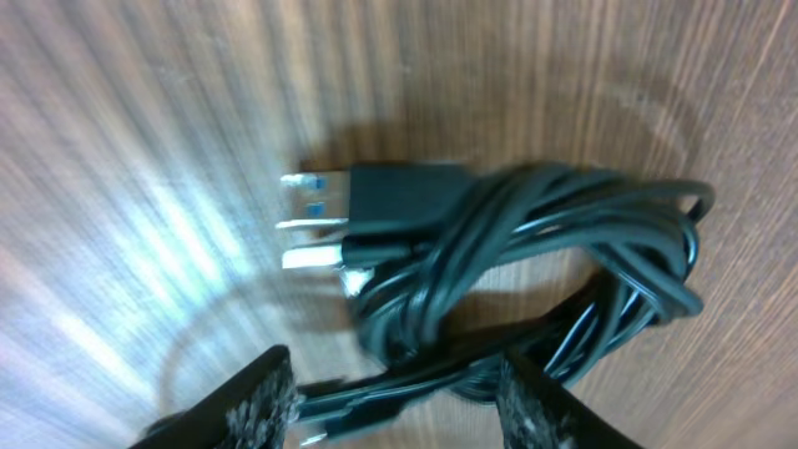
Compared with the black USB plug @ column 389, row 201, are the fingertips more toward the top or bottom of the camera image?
Bottom

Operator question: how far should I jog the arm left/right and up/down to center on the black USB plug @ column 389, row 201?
Left by 0.0 in, then up by 1.5 in

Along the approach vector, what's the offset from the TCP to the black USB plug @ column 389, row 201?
0.4 in

